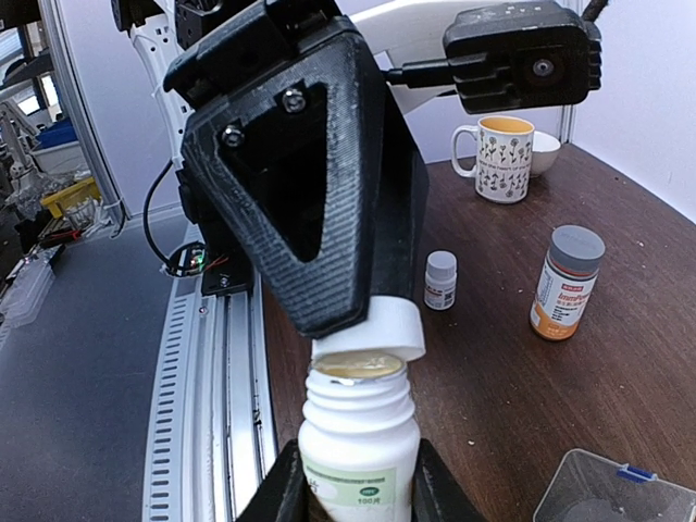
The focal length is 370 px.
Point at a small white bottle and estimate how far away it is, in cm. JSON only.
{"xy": [440, 271], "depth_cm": 35.8}
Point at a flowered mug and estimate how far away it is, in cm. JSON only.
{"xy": [504, 138], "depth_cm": 47.4}
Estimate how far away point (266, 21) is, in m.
0.090
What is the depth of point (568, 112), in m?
0.730
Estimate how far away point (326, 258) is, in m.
0.078
